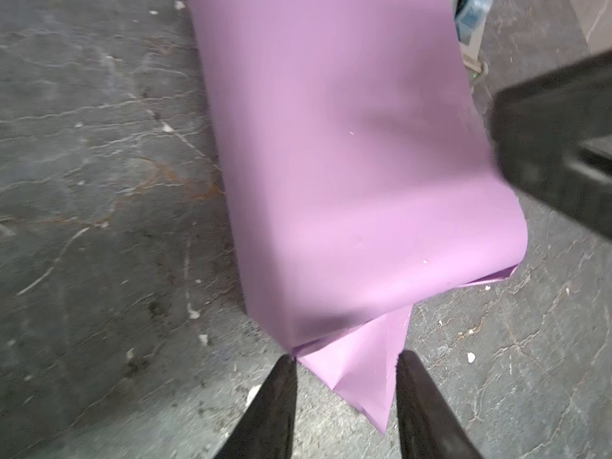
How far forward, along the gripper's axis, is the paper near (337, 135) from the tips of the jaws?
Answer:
Roughly 58 millimetres.
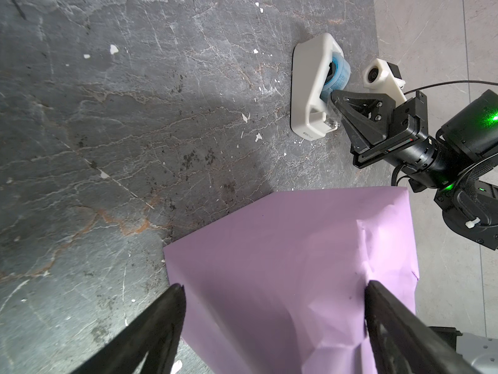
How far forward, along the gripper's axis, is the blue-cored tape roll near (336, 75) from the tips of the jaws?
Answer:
Roughly 218 millimetres.
